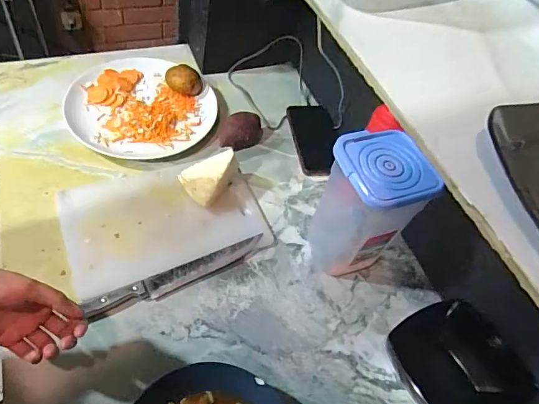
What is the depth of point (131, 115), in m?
0.73
